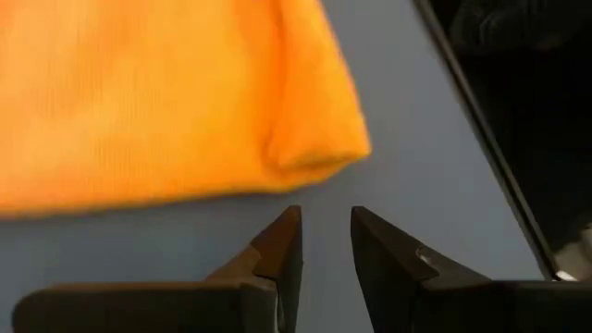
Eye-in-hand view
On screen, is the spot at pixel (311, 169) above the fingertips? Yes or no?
yes

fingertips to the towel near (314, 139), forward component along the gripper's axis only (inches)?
1.3

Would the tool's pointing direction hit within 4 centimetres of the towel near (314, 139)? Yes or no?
yes

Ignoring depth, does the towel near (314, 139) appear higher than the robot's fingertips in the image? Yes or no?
yes

